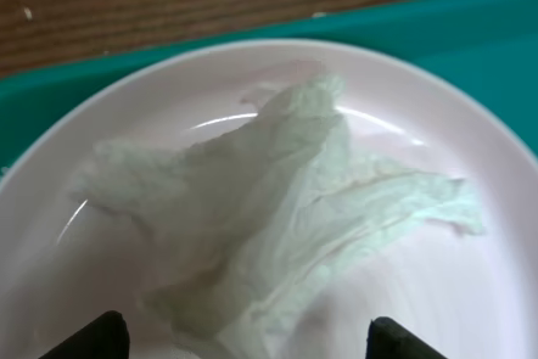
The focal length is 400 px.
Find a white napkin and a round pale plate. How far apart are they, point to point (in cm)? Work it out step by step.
White napkin: pixel (263, 208), depth ≈ 11.9 cm
Round pale plate: pixel (496, 295), depth ≈ 12.9 cm
Difference in the image plane ≈ 8.2 cm
Depth difference = 12.9 - 11.9 = 1.0 cm
Straight-line distance = √(difference in the image plane² + depth difference²) = √(8.2² + 1.0²) = 8.3 cm
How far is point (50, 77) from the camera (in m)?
0.11
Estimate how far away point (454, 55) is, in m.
0.14
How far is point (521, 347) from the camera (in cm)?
12.9
